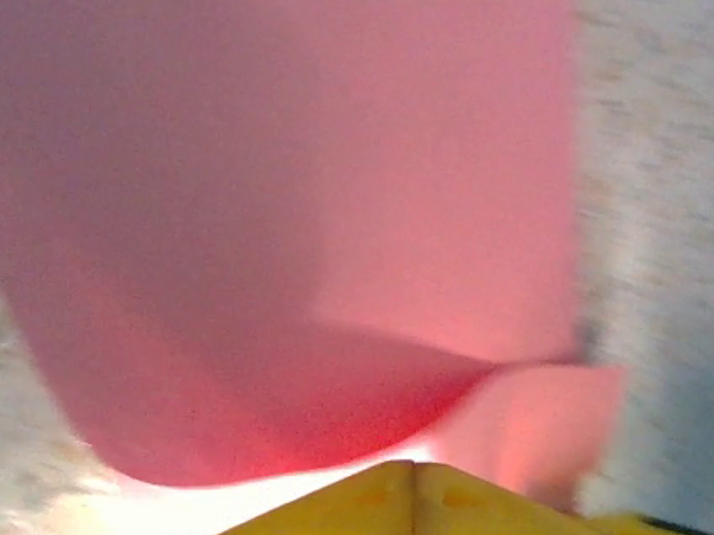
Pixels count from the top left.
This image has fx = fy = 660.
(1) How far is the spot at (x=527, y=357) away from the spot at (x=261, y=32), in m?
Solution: 0.085 m.
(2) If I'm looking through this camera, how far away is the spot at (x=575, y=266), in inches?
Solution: 5.5 in.
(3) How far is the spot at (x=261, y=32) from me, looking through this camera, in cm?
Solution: 9.8 cm.
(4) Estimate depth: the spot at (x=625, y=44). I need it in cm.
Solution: 13.2 cm.
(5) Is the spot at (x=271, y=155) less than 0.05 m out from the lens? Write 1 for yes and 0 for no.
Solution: 0
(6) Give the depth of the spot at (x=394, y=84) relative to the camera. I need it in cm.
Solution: 11.0 cm.
